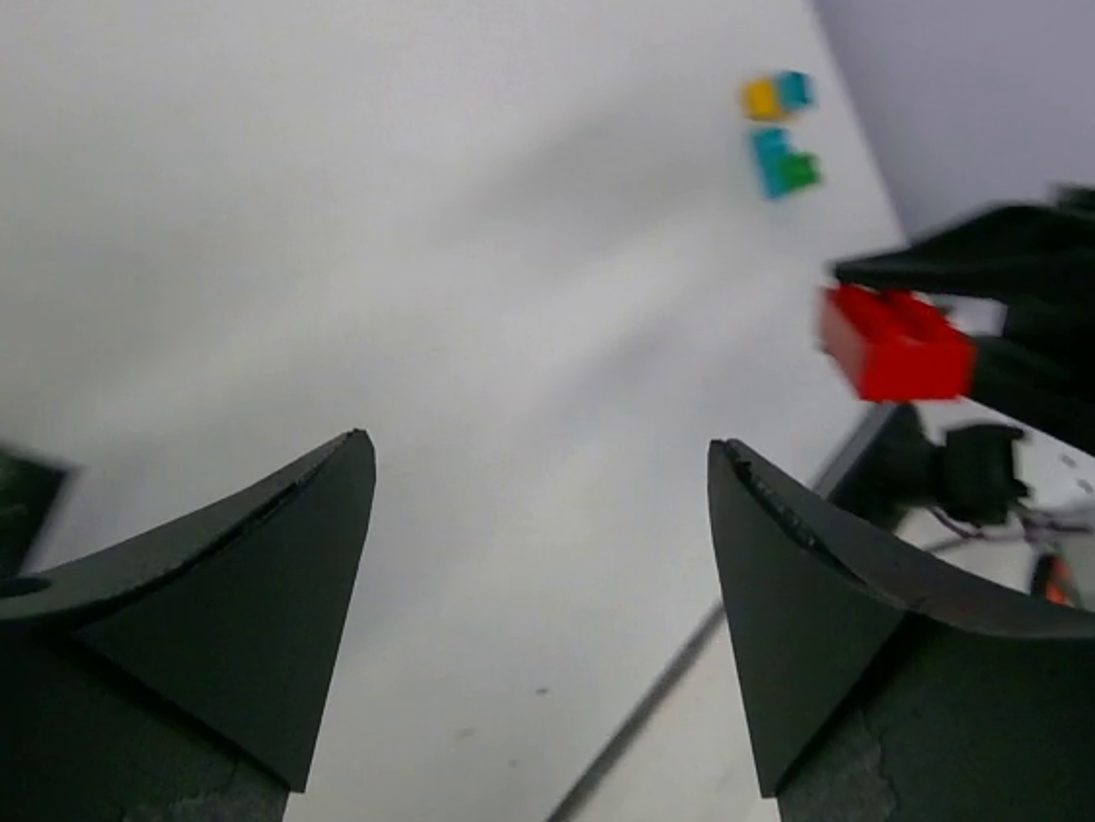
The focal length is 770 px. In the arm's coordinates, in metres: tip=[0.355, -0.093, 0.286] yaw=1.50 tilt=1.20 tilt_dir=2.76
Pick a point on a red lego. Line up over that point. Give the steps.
Red lego: at (889, 339)
Going straight down, the gripper lands at: (204, 486)
Error right in the picture ≈ 0.128 m
Error up in the picture ≈ 0.041 m
Picture right, in the arm's axes = (cos(yaw), sin(yaw)) = (cos(1.50), sin(1.50)) = (0.071, 0.997)
Picture up, in the arm's axes = (-sin(yaw), cos(yaw)) = (-0.997, 0.071)
Move = error right · picture right + error up · picture up = 0.128 · (0.071, 0.997) + 0.041 · (-0.997, 0.071) = (-0.032, 0.131) m
Target = tip + move = (0.355, -0.093) + (-0.032, 0.131) = (0.323, 0.038) m
Length of the move = √((-0.032)² + 0.131²) = 0.135 m
Lined up before moving (within 0.02 m)? 0.135 ≥ 0.02, so no
